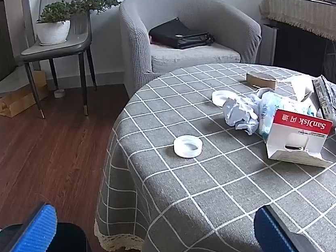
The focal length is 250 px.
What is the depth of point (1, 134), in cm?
134.1
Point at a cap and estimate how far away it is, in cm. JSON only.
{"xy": [188, 145], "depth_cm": 28.0}
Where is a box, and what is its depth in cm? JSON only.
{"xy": [299, 136], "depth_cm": 25.3}
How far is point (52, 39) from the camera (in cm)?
133.6
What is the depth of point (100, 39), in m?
1.642
